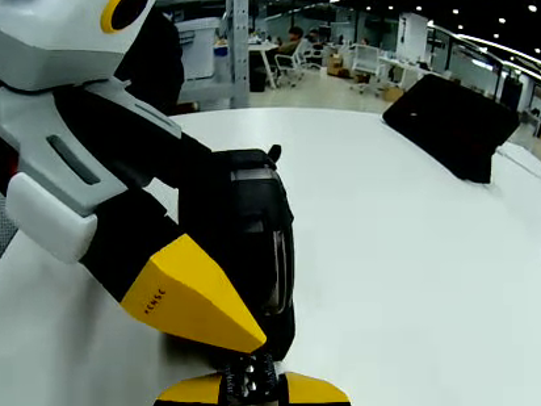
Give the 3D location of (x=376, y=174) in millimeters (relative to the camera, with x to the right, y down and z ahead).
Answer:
(122, -35, 306)

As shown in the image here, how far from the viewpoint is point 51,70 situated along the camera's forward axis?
0.239ft

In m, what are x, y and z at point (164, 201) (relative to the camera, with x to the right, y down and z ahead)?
(-0.101, -0.003, 0.253)

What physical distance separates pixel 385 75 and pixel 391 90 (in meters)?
0.563

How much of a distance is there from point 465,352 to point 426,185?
0.696 feet

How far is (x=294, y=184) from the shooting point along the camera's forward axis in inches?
10.82

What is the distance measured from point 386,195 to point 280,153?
0.436ft

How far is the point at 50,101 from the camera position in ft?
0.270

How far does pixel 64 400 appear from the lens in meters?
0.091

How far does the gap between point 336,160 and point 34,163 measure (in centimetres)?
30.7

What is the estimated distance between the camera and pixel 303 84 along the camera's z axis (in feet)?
13.635

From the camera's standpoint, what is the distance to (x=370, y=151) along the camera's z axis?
0.361 m

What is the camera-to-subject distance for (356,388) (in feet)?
0.378

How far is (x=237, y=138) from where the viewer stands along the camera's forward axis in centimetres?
37.8

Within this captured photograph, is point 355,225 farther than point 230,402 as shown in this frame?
Yes

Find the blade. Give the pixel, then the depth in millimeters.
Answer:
[251,377], 101 millimeters

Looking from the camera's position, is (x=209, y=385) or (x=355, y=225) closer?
(x=209, y=385)
